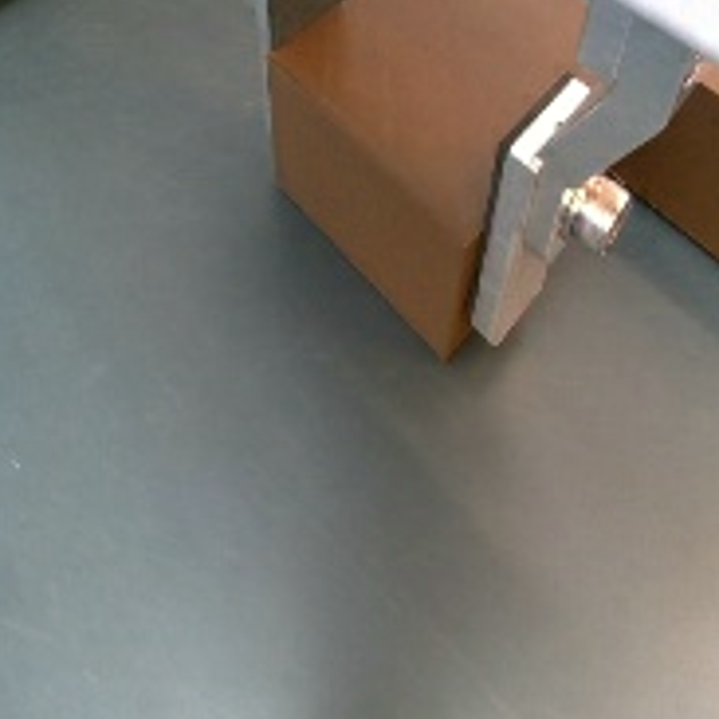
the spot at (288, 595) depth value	118 mm
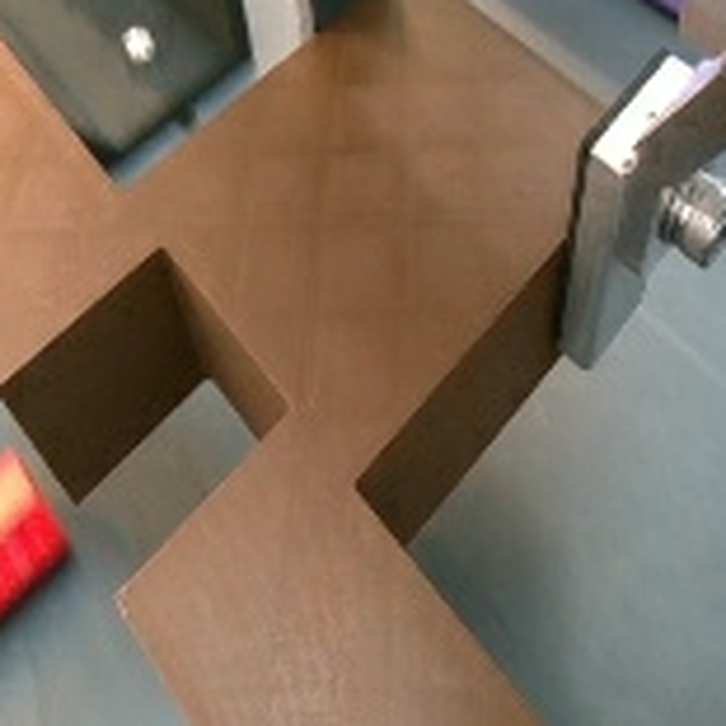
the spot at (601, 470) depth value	187 mm
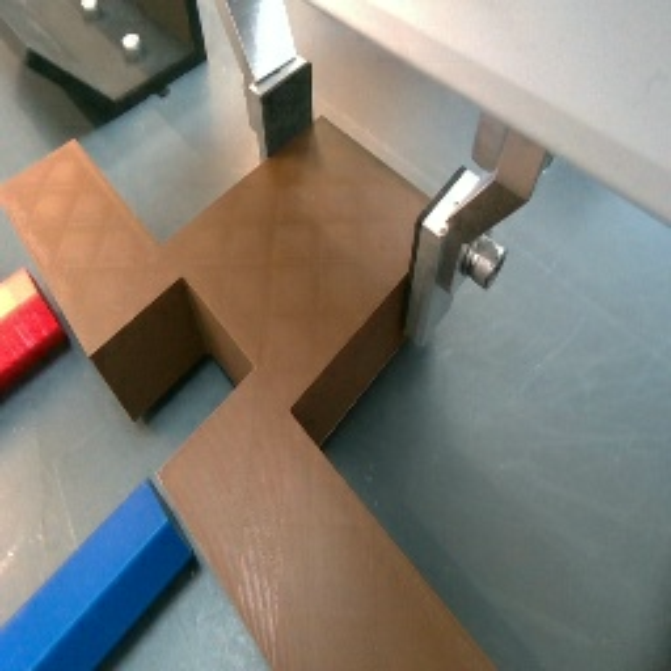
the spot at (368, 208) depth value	138 mm
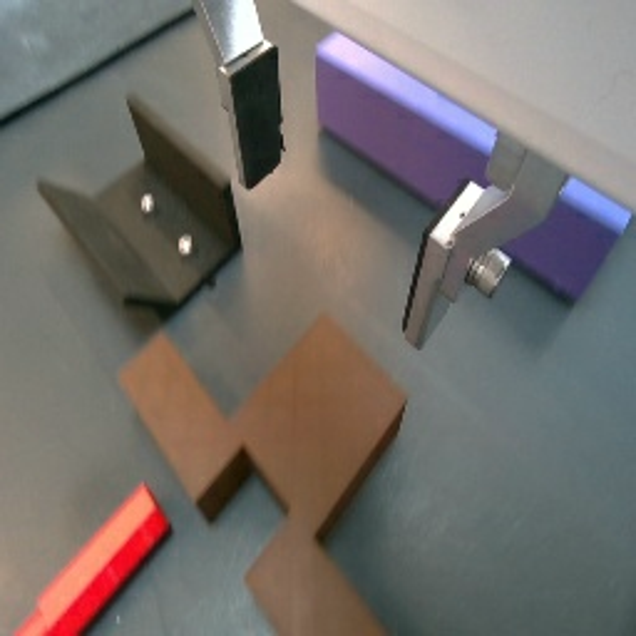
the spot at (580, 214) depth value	220 mm
